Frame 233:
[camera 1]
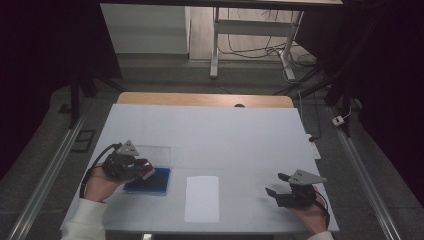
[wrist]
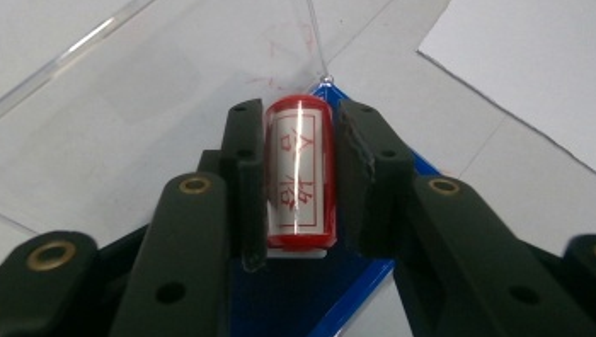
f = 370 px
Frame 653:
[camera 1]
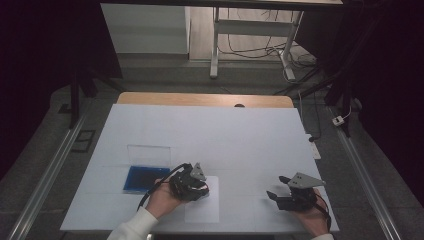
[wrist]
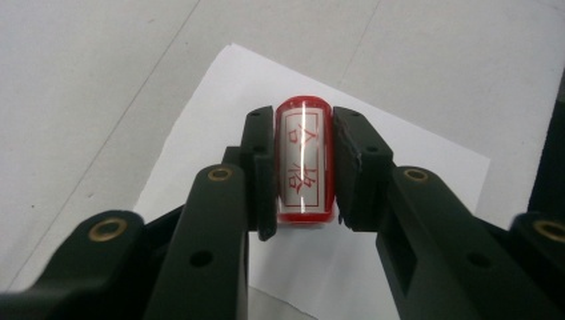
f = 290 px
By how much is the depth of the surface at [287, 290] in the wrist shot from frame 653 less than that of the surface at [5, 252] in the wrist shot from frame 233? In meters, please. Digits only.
0.041
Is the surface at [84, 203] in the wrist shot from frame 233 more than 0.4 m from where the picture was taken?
no
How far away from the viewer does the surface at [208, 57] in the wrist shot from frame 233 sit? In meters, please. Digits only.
0.205
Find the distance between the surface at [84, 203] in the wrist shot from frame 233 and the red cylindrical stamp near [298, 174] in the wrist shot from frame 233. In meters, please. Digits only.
0.130
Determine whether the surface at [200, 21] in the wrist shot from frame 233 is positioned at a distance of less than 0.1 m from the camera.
no
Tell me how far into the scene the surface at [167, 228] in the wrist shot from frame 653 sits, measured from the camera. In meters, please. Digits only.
0.075
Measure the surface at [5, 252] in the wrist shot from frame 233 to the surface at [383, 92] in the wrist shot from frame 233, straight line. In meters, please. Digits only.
0.208
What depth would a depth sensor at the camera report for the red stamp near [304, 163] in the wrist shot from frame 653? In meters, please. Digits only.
0.104
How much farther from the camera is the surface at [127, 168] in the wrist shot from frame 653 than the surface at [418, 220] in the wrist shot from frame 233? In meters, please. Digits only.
0.061
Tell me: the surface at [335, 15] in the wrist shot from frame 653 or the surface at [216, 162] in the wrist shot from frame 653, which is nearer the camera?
surface at [216, 162] in the wrist shot from frame 653
